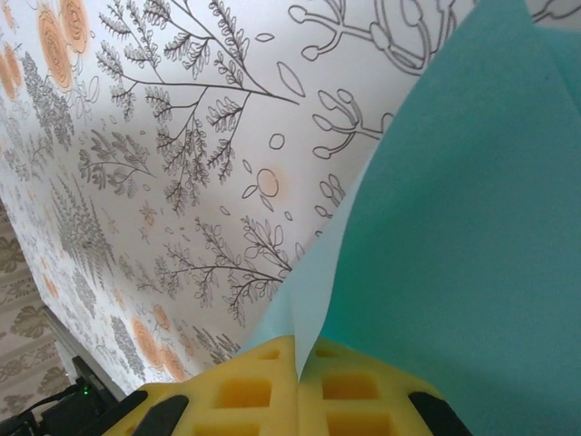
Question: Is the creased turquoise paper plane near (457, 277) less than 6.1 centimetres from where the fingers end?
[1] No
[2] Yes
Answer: [2] Yes

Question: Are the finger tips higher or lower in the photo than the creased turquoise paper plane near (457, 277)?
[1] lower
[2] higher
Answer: [1] lower

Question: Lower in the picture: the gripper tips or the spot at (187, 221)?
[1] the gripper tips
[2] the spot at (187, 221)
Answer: [1] the gripper tips

